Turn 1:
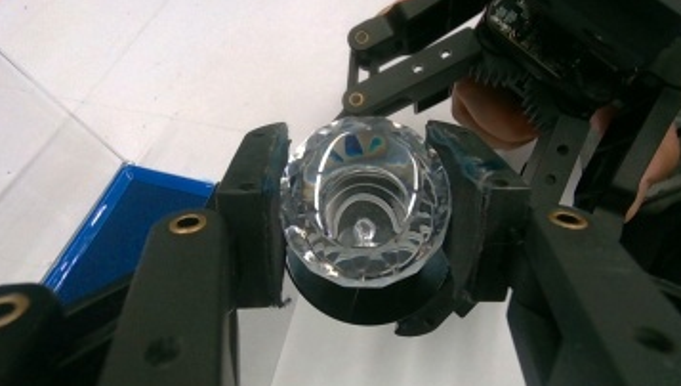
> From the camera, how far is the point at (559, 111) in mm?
137 mm
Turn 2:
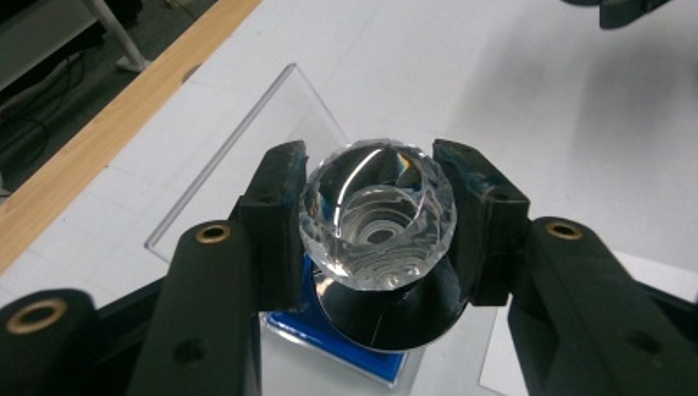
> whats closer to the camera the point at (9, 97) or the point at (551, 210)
the point at (551, 210)
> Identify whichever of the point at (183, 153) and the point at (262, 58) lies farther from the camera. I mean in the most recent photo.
the point at (262, 58)
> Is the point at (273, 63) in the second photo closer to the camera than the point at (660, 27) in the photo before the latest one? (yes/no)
no
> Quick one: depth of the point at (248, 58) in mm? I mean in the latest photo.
405 mm
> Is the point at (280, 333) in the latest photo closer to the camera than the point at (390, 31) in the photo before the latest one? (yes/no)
no
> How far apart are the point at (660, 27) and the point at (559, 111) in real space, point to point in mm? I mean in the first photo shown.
44 mm
